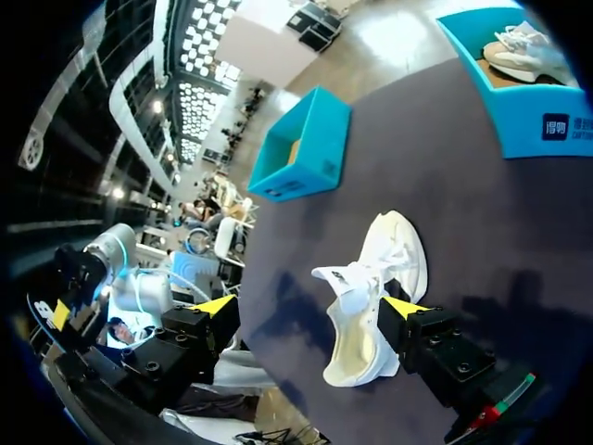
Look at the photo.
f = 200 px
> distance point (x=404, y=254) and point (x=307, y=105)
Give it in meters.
0.574 m
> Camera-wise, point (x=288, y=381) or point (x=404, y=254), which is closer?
point (x=404, y=254)
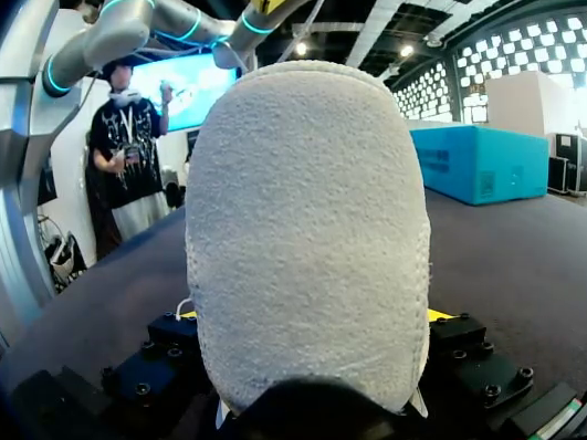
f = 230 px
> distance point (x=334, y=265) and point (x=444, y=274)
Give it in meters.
0.174 m
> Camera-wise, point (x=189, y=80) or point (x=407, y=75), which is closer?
point (x=189, y=80)
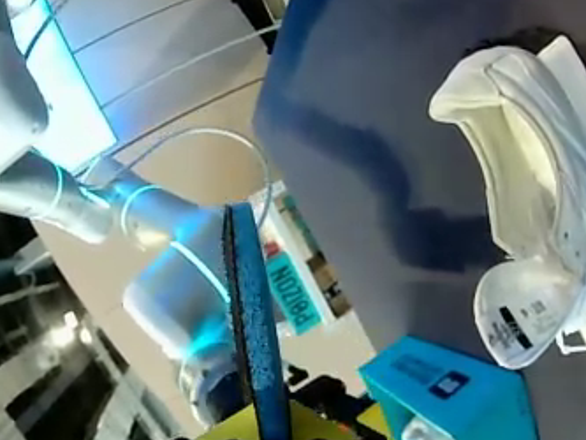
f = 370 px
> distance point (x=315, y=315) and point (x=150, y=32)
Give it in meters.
2.032 m
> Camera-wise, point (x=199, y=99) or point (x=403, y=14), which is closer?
point (x=403, y=14)
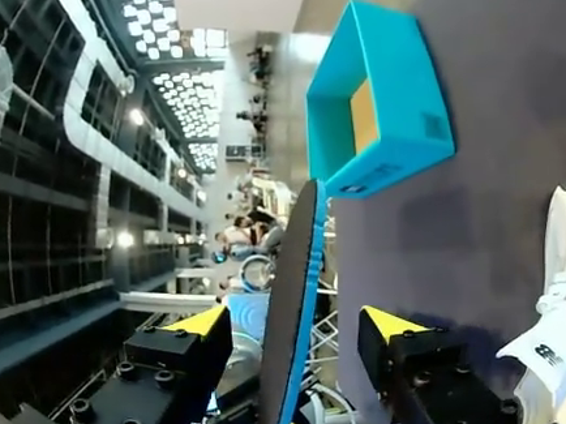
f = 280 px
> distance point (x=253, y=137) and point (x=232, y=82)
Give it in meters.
1.673 m
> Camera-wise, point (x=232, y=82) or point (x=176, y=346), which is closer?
point (x=176, y=346)
